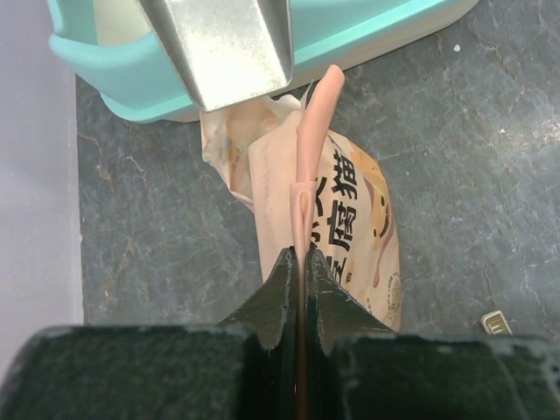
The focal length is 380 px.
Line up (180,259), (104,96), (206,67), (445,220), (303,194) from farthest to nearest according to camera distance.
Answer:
(180,259) > (104,96) > (445,220) > (206,67) > (303,194)

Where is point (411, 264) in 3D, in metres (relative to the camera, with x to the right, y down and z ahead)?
(0.134, 0.056, 0.375)

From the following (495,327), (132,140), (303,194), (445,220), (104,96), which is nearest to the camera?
(303,194)

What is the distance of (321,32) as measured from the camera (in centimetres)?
32.8

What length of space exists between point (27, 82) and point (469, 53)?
0.597 meters

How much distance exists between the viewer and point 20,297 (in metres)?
0.519

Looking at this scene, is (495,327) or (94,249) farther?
(94,249)

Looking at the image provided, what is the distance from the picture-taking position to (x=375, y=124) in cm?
40.3

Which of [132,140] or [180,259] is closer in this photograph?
[180,259]

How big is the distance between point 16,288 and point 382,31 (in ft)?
1.768

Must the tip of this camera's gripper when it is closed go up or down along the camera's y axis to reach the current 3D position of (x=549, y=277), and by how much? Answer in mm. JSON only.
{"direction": "down", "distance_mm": 42}

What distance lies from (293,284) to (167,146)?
0.463m

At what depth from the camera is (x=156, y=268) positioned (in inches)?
20.46

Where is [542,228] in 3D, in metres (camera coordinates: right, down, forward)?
(0.240, 0.017, 0.326)

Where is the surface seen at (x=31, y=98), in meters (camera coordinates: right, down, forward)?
(-0.361, -0.163, 0.577)

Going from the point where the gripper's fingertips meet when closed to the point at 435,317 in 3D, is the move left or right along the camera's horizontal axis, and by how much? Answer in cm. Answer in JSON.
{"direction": "right", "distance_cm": 14.3}

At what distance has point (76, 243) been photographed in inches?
23.24

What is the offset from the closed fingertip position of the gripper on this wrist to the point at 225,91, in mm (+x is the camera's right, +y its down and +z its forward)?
(-38, -81, 51)

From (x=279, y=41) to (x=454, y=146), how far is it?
0.810 feet

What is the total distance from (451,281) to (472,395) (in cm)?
36.5

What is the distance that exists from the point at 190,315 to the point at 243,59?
1.226 feet

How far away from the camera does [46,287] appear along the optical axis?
550 mm

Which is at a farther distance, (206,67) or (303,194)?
(206,67)

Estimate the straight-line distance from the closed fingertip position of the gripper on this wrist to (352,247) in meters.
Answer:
0.042

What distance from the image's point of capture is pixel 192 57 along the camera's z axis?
0.194m

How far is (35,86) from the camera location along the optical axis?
1.920 feet

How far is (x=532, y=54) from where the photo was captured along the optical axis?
0.341m
